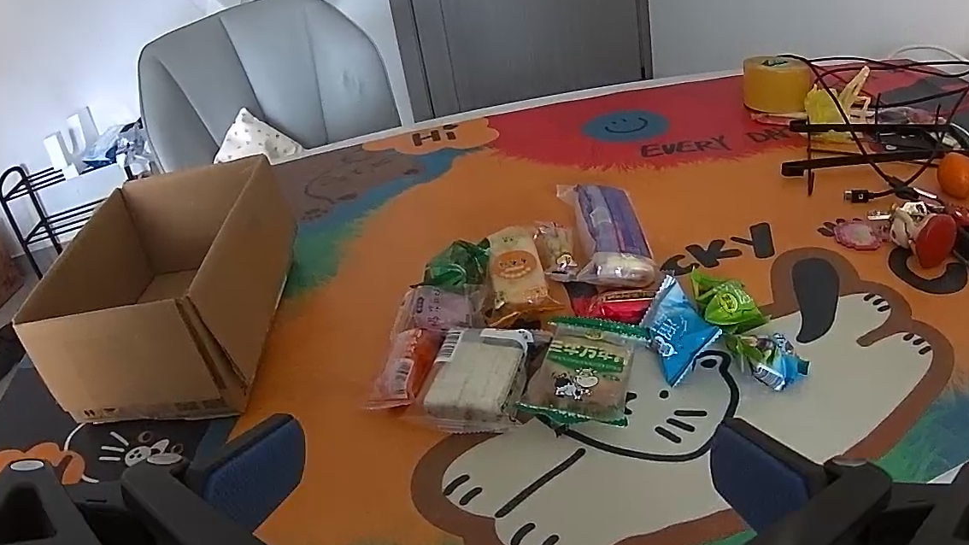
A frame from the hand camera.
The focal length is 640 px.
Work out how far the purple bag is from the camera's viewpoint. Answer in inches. 17.6 in
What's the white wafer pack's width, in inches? 2.1 in
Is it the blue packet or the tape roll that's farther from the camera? The tape roll
